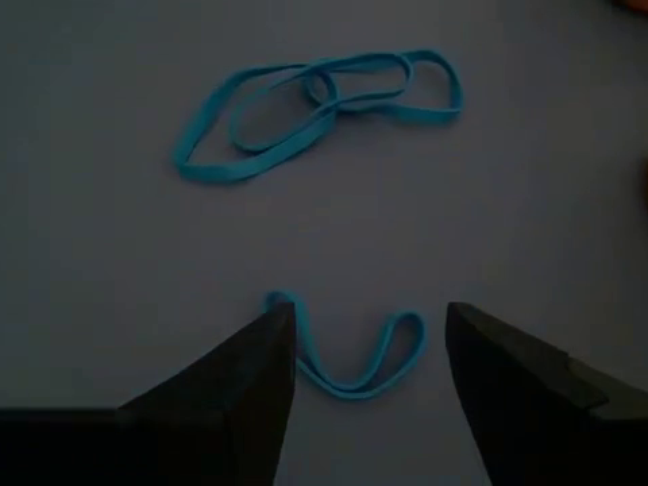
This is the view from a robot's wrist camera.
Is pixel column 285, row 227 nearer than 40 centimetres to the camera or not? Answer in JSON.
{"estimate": true}
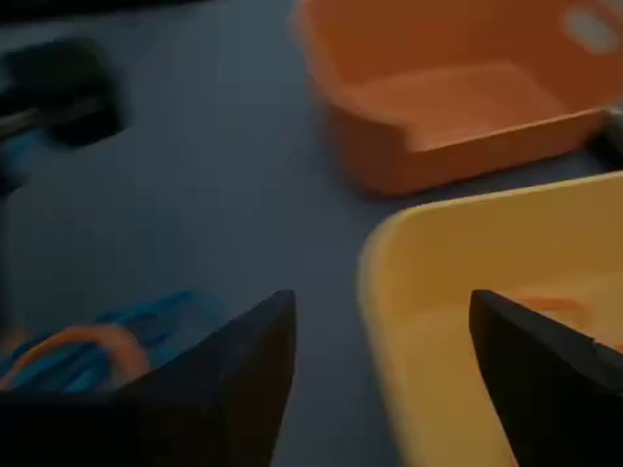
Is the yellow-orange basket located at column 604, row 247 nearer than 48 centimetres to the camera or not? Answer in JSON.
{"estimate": true}
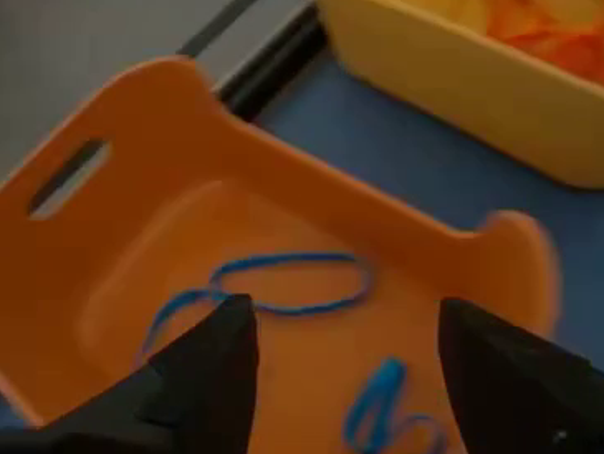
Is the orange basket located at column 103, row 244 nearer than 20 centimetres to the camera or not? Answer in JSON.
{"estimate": false}
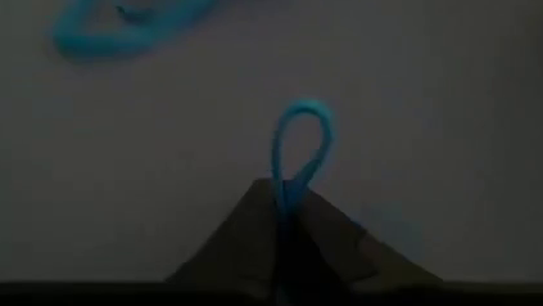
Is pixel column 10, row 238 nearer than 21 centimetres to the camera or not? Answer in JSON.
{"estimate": true}
